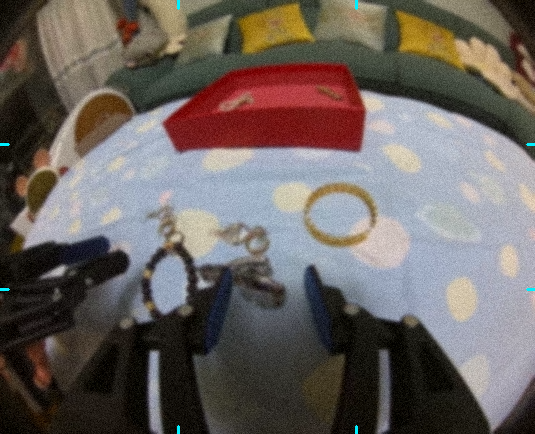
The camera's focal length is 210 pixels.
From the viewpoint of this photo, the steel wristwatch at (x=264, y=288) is 0.118 meters away.
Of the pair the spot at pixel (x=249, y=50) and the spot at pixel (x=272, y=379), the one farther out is the spot at pixel (x=249, y=50).
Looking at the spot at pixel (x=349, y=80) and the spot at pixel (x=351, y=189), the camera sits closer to the spot at pixel (x=351, y=189).
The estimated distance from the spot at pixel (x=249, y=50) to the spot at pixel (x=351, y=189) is 1.201 meters.
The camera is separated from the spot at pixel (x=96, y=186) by 0.275 meters.
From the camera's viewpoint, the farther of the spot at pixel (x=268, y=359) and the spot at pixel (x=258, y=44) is the spot at pixel (x=258, y=44).
